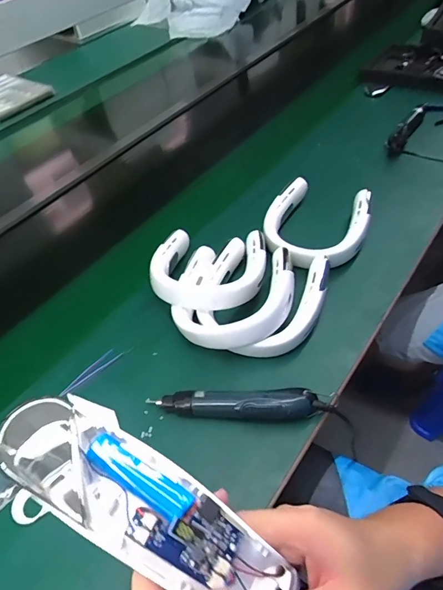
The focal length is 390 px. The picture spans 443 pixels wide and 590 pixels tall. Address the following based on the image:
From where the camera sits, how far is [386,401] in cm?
143.3

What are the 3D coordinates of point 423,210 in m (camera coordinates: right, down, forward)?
(0.604, -0.251, 1.160)

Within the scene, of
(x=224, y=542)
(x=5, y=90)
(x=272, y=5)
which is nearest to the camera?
(x=224, y=542)

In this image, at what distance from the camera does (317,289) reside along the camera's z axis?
606 millimetres

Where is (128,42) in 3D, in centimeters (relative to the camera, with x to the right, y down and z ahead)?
(-45.2, -122.7, 189.0)

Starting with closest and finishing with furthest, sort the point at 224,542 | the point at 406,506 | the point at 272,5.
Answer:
the point at 224,542 < the point at 406,506 < the point at 272,5

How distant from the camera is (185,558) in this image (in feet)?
0.686

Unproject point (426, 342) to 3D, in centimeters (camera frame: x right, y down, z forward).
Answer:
(46.4, 10.9, 87.9)

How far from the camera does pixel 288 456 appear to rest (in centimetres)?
51.5

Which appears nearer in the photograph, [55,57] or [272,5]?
[272,5]

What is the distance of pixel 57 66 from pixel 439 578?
8.422 feet

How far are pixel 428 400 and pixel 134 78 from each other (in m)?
2.070

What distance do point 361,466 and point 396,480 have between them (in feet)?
0.180

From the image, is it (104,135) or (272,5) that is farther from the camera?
(104,135)

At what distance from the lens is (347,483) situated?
23.95 inches

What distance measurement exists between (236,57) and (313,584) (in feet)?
8.007

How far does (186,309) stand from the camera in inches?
24.13

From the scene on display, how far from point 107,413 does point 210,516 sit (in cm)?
36.7

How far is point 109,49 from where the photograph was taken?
6.415ft

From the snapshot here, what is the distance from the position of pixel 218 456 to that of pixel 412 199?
3.207 ft

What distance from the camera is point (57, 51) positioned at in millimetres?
2055

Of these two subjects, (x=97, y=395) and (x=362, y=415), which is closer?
(x=97, y=395)

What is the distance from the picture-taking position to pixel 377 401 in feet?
4.733
